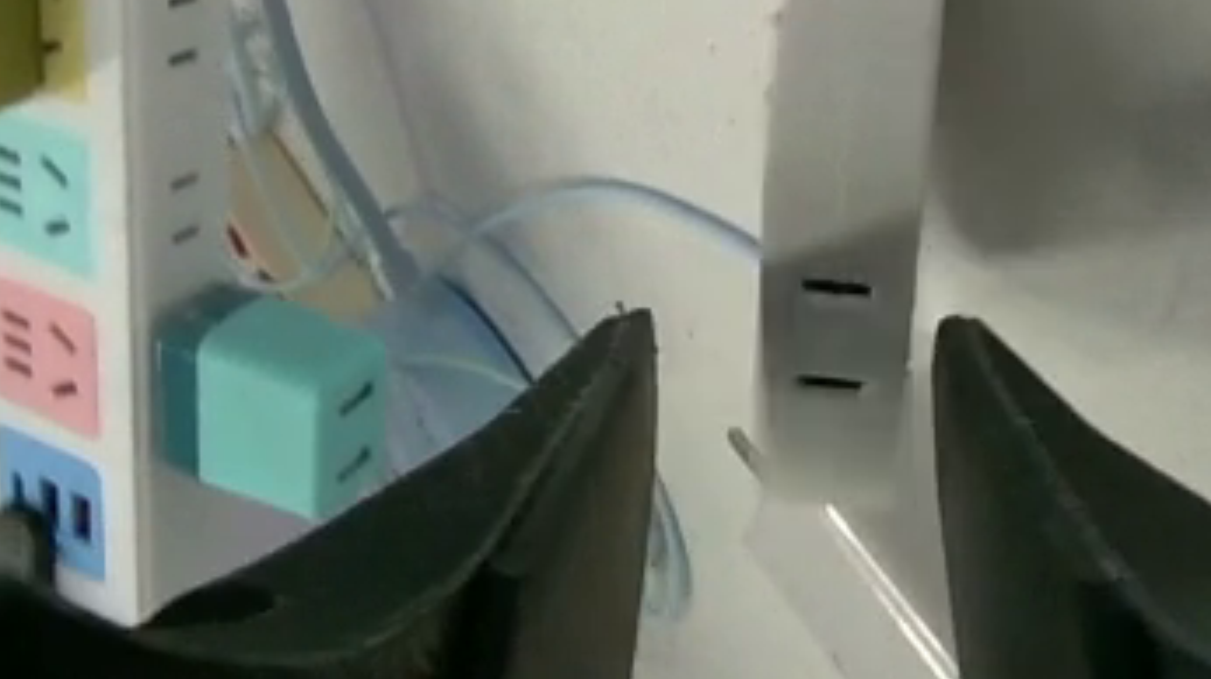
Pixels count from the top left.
<question>Which way should a virtual pan shift the view, right or left, so that the teal plug drifts toward the edge?</question>
<answer>right</answer>
<question>Pulling the teal plug toward the side edge of the photo it's farthest from: left or right?</question>
<answer>right</answer>
